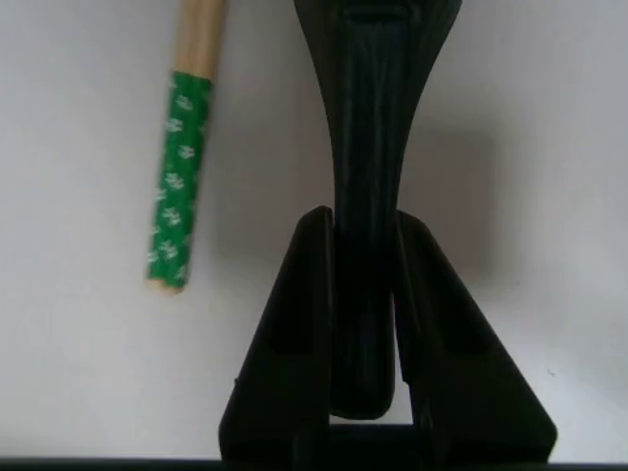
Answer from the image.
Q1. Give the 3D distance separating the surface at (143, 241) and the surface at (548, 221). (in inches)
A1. 5.2 inches

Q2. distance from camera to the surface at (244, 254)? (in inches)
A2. 5.7 inches

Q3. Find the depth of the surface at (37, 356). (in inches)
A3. 6.4 inches

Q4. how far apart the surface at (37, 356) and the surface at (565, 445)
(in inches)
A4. 7.5 inches

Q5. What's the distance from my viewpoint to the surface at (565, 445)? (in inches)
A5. 5.5 inches

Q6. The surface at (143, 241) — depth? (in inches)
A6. 5.8 inches

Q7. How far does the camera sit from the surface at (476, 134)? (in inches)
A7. 5.1 inches

